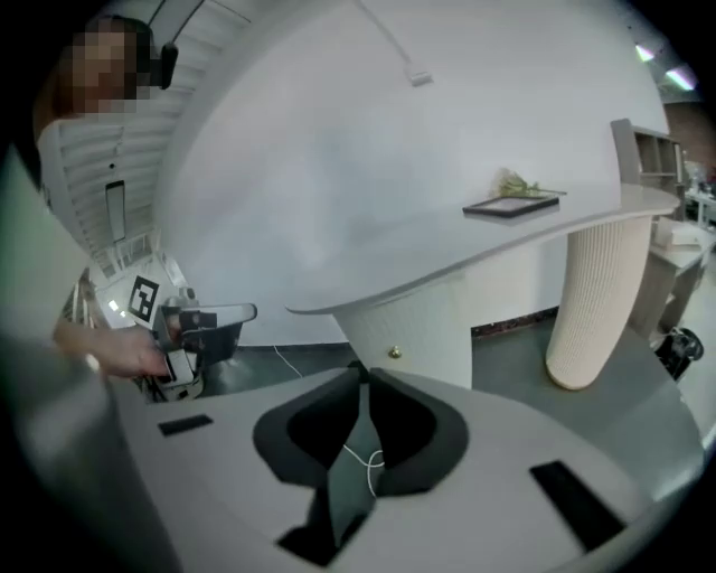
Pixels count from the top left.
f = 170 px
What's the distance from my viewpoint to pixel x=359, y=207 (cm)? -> 76.0 centimeters.
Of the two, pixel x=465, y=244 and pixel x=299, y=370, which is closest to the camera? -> Pixel x=465, y=244.
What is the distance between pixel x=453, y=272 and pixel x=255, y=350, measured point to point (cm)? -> 214.3 centimeters.
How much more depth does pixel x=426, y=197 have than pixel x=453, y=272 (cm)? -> 44.9 centimeters.
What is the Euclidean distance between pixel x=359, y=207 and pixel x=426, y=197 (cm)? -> 30.9 centimeters.
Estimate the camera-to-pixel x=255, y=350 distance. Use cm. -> 168.4 centimeters.
